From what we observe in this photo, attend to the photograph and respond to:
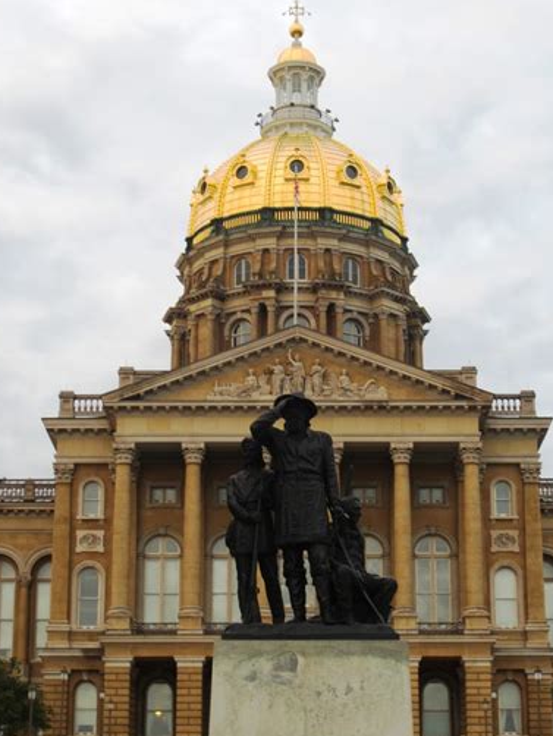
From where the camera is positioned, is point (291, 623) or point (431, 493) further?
point (431, 493)

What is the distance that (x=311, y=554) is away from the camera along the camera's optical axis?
20288 millimetres

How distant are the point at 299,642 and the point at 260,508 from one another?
2.07 meters

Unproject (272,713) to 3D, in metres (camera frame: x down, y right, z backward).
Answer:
(4.08, -0.05, -18.84)

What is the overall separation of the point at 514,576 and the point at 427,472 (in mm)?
6136

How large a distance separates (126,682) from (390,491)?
14.9 m

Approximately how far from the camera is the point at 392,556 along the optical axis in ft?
234

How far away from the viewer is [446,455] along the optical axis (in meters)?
72.3

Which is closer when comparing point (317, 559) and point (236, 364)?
point (317, 559)

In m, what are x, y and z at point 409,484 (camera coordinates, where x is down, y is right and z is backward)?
(5.27, 6.03, -71.82)

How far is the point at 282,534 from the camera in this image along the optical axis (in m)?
20.2

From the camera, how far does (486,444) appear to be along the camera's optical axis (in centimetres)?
7341

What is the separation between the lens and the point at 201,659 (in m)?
67.8

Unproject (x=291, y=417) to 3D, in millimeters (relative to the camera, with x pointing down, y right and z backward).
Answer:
(641, 192, -20763)

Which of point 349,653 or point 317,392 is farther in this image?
point 317,392

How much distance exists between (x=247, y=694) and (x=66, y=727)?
177 feet

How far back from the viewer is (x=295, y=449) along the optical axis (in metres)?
20.6

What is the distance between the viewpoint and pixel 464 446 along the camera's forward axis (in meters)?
69.9

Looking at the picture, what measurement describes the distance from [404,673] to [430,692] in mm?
54292

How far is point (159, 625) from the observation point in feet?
231

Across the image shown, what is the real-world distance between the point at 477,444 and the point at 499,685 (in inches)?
429
